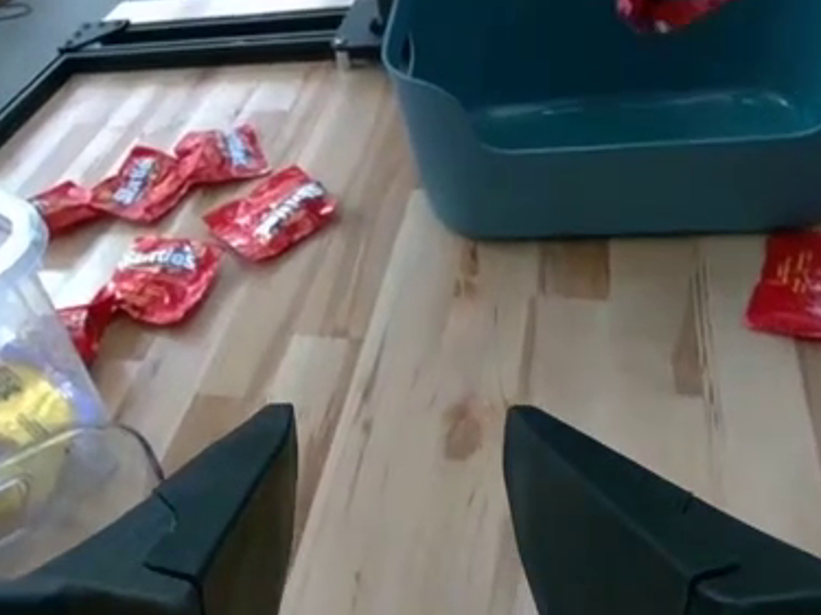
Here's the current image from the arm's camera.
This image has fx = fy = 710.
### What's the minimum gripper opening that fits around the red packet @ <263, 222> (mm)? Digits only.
78

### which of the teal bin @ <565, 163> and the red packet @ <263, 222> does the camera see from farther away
red packet

